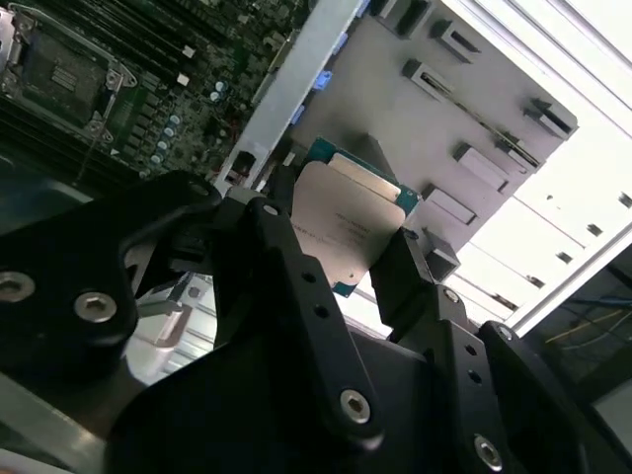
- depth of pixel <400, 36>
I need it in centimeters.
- Looks like 31 cm.
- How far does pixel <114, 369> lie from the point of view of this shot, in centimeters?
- 6 cm from the camera.
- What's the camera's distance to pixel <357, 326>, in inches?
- About 18 in.
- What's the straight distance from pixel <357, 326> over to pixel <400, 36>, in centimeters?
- Close to 31 cm.
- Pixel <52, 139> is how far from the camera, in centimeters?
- Somewhere near 34 cm.
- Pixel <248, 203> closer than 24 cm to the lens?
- yep
